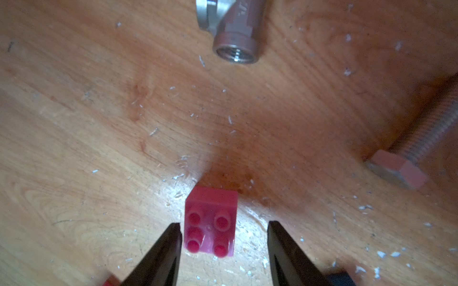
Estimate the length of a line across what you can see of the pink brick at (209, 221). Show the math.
Real span ~ 2.9 cm
Opposite edges: (184, 220), (235, 224)
Span in the image = sqrt((235 - 184)**2 + (224 - 220)**2) = 51 px
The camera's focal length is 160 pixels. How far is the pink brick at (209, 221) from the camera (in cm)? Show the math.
Depth = focal length * real span / span in the image = 160 * 2.9 / 51 = 9.1 cm
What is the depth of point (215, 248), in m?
0.090
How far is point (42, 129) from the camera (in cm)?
12.7
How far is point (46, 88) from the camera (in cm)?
12.2
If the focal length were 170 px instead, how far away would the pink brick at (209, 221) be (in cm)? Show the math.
Depth = focal length * real span / span in the image = 170 * 2.9 / 51 = 9.7 cm
